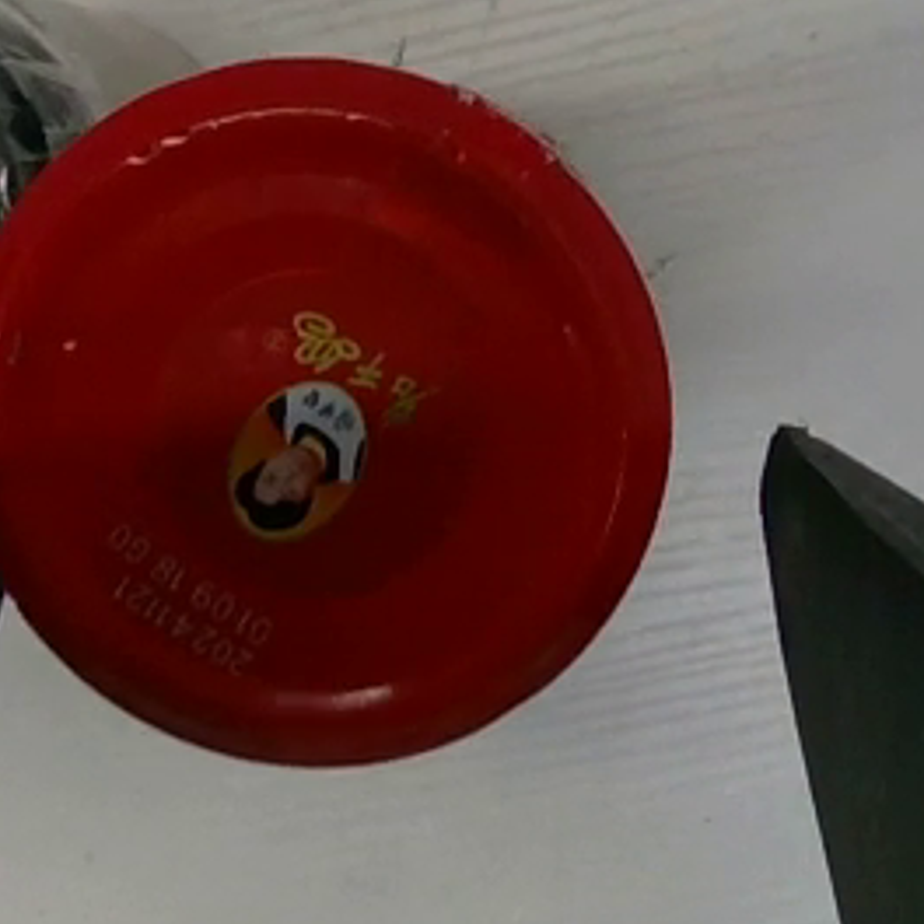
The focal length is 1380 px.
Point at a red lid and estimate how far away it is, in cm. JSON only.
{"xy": [316, 379], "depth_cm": 12.4}
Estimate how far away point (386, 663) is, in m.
0.126
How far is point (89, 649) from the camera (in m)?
0.128
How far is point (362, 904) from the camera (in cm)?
27.3
